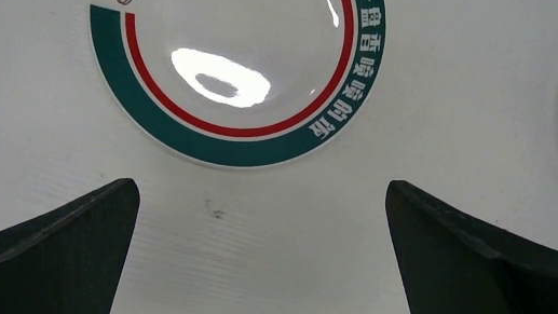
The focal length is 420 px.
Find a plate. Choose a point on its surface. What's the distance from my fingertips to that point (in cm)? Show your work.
Where the fingertips would meet: pixel (261, 187), depth ≈ 14.9 cm
Plate: pixel (236, 3), depth ≈ 29.9 cm
Forward = object depth - fingertip depth = 29.9 - 14.9 = 15.0 cm
Right of the fingertips ≈ -2.3 cm
Down from the fingertips ≈ -11.3 cm
Distance = sqrt(forward^2 + right^2 + down^2) = sqrt(15.0^2 + (-2.3)^2 + (-11.3)^2) = 18.9 cm
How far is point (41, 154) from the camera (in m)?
0.279
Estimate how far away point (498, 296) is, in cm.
7.6
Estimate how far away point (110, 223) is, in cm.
12.6
